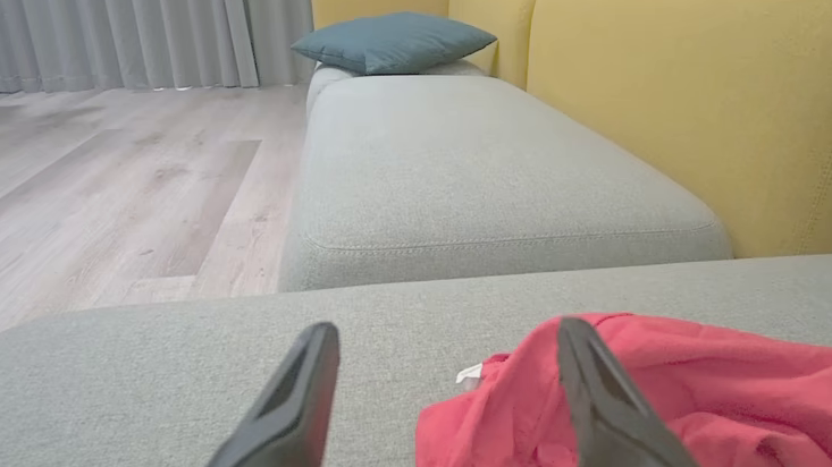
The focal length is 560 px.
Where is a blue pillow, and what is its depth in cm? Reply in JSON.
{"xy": [402, 42], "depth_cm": 162.4}
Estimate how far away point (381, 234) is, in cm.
63.4
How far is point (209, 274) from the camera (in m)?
1.275
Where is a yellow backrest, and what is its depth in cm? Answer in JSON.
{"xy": [815, 62], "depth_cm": 61.1}
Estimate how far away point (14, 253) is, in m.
1.362
